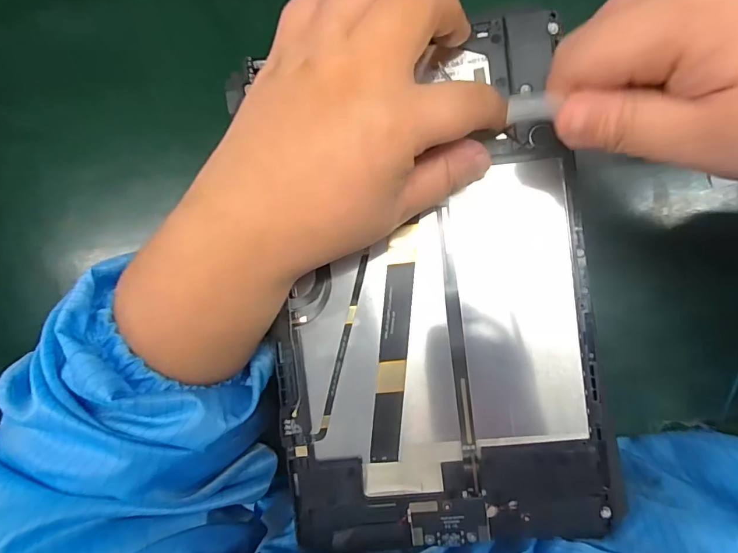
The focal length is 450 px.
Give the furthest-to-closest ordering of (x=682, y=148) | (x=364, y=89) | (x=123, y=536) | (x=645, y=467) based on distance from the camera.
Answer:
1. (x=645, y=467)
2. (x=123, y=536)
3. (x=364, y=89)
4. (x=682, y=148)

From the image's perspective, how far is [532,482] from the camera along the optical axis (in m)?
0.193

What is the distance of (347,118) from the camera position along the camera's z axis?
0.524ft

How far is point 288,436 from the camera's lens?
0.695 feet

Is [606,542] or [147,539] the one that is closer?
[606,542]

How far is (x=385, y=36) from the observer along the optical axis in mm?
162

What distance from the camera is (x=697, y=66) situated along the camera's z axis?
0.403 feet

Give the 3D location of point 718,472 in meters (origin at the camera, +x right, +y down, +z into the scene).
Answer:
(0.187, 0.105, 0.219)

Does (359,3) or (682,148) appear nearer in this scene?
(682,148)

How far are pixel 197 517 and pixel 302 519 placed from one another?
0.193ft

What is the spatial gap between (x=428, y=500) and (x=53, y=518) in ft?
0.507

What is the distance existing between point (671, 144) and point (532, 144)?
0.077m

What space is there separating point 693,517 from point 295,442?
18.5cm

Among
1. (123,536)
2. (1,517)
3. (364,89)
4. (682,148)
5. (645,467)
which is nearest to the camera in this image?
(682,148)

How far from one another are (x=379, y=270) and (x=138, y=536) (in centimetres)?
16.6

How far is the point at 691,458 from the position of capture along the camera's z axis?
9.31 inches

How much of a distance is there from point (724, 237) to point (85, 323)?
338mm

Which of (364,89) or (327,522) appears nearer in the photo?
(364,89)

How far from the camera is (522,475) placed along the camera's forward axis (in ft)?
0.636

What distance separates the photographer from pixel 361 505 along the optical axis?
0.206 m

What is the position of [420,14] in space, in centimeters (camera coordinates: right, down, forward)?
(1.9, -9.2, 16.4)

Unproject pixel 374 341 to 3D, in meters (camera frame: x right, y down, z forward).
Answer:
(0.003, 0.031, 0.210)

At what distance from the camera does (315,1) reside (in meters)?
0.178
